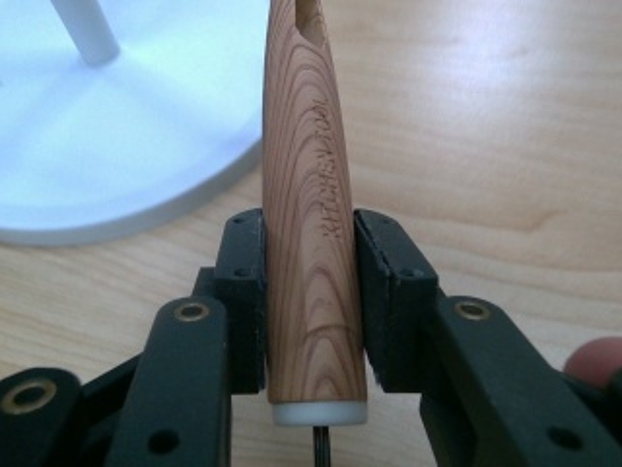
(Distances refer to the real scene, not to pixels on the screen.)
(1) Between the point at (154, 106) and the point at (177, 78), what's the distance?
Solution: About 1.9 centimeters
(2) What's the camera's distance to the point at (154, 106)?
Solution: About 19.0 centimeters
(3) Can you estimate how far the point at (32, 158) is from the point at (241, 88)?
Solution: About 9.8 centimeters
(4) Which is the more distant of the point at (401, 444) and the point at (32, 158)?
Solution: The point at (32, 158)
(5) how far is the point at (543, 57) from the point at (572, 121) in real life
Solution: About 4.3 centimeters
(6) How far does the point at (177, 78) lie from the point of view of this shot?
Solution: About 19.9 centimeters
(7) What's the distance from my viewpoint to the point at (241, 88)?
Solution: About 19.4 centimeters
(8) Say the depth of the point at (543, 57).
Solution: About 21.6 centimeters
